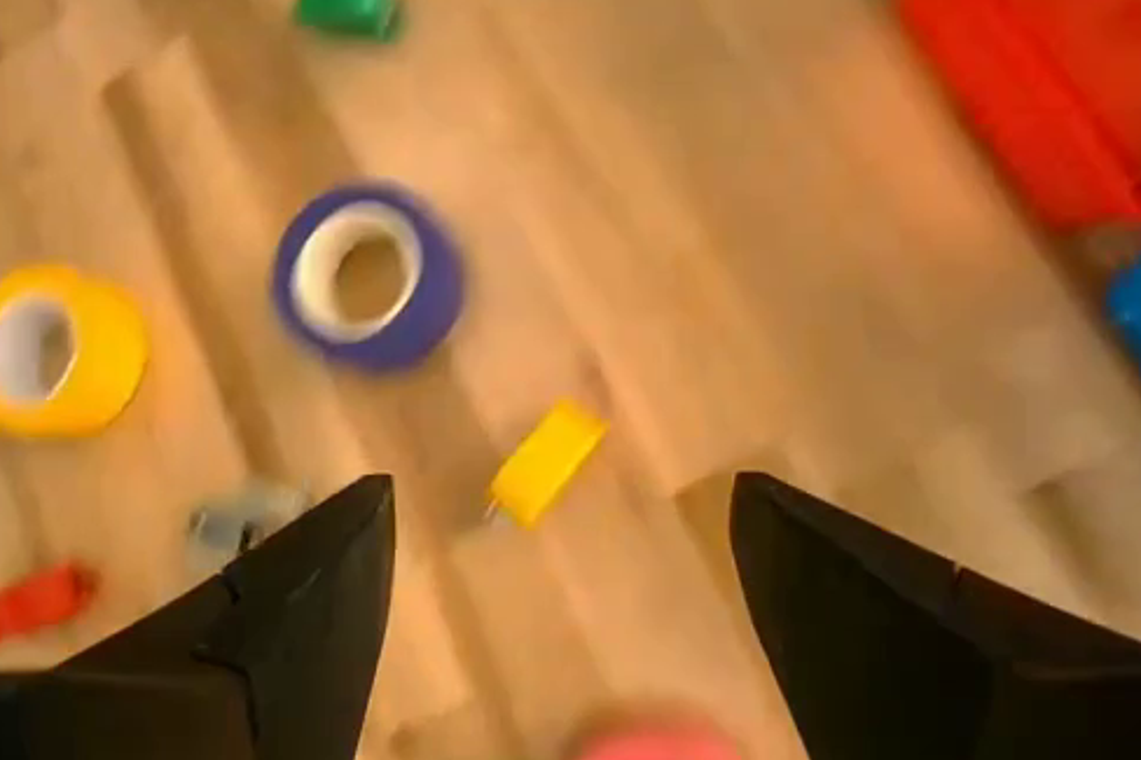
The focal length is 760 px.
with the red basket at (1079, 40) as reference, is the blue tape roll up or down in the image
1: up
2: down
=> 2
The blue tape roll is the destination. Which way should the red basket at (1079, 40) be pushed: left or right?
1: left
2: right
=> 1
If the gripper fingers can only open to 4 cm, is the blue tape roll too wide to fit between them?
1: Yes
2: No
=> 1
